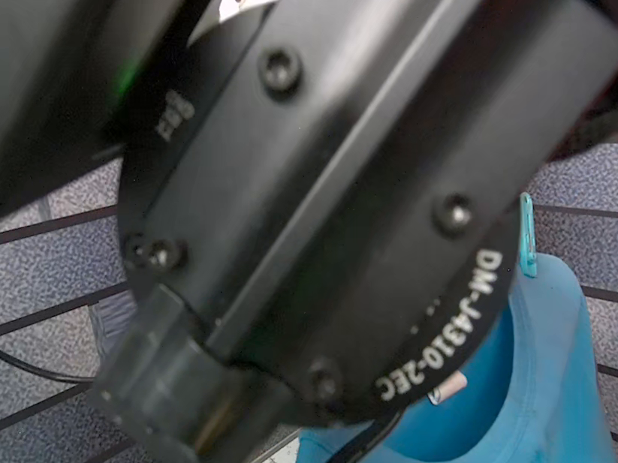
<question>Give me the depth of the spot at pixel (307, 29). Measure in mm. Answer in a sentence.</question>
<answer>It's 65 mm away.</answer>
<question>Which one's nearer, the spot at pixel (82, 371) or the spot at pixel (381, 1)? Answer in a sentence.</question>
<answer>The spot at pixel (381, 1) is nearer.</answer>
<question>what is distance of the spot at pixel (405, 386) to the camera
Measure in mm. Tell me briefly.</question>
<answer>Estimated at 80 mm.</answer>
